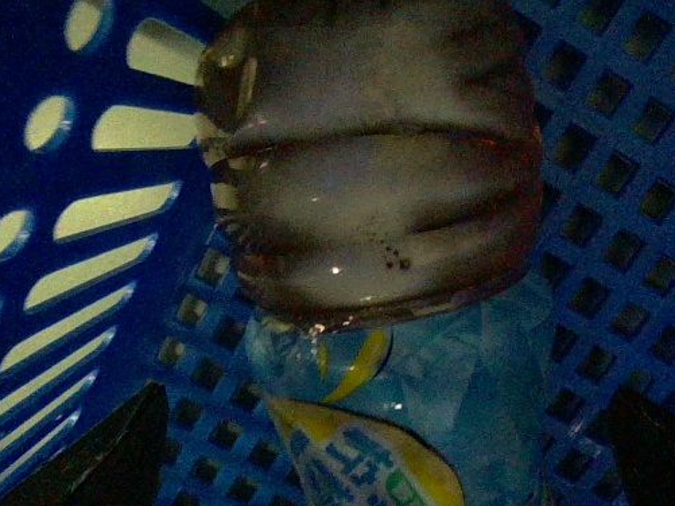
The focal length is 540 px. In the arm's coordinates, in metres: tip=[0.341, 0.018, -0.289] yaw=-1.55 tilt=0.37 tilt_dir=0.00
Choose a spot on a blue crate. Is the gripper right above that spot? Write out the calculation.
Blue crate: at (648, 59)
Where the gripper would land: (380, 405)
Error right in the picture: about 0.068 m
Error up in the picture: about 0.074 m
Picture right, in the arm's axes = (cos(yaw), sin(yaw)) = (cos(-1.55), sin(-1.55)) = (0.021, -1.000)
Picture up, in the arm's axes = (-sin(yaw), cos(yaw)) = (1.000, 0.021)
Move = error right * picture right + error up * picture up = 0.068 * (0.021, -1.000) + 0.074 * (1.000, 0.021) = (0.075, -0.066) m
Target = tip + move = (0.341, 0.018) + (0.075, -0.066) = (0.416, -0.048) m
Distance to move = sqrt(0.075^2 + (-0.066)^2) = 0.100 m
Lined up (within 0.02 m)? 0.100 >= 0.02, so no
